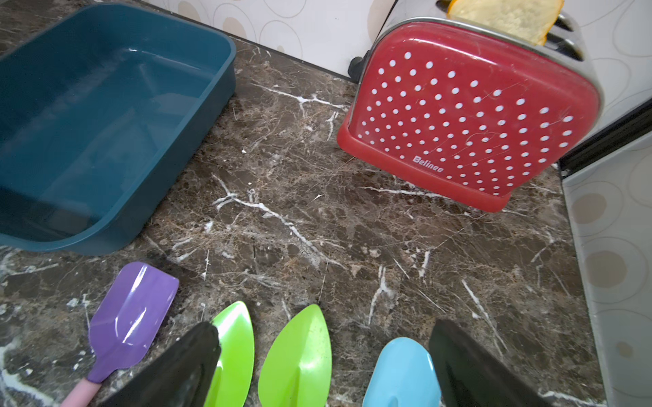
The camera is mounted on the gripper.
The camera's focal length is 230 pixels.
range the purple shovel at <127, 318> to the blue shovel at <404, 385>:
29 cm
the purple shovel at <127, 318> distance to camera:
23 cm
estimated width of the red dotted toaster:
24 cm
